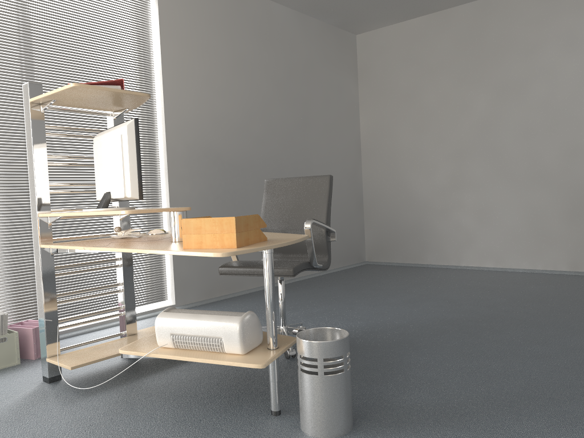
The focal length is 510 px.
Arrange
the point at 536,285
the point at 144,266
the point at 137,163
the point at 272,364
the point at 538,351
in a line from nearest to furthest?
the point at 272,364, the point at 137,163, the point at 538,351, the point at 144,266, the point at 536,285

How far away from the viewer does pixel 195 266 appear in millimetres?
4489

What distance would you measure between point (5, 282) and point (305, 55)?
3.90 m

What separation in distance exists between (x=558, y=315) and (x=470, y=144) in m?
2.68

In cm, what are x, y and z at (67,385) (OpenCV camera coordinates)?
(-116, 86, 260)

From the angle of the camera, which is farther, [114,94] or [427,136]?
[427,136]

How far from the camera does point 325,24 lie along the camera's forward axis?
6.06 metres

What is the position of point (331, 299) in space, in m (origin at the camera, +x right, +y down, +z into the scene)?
(0.35, 0.71, 4.48)

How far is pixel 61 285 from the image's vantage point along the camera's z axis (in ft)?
11.9

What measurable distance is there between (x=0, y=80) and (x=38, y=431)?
7.74 ft

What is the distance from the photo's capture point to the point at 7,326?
298 cm

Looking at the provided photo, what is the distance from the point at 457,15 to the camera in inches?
226

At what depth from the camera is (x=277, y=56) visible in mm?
5376

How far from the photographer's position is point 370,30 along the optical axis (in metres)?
6.43

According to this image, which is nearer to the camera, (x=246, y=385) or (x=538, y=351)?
(x=246, y=385)

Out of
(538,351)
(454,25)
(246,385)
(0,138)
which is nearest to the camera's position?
(246,385)

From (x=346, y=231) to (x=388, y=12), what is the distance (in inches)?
103

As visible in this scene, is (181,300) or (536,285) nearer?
(181,300)

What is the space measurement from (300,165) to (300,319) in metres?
2.30

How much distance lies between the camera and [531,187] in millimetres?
5345

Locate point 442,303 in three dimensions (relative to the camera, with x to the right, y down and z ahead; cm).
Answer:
(122, 68, 410)

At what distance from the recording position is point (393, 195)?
638 centimetres

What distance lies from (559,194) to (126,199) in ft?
14.7
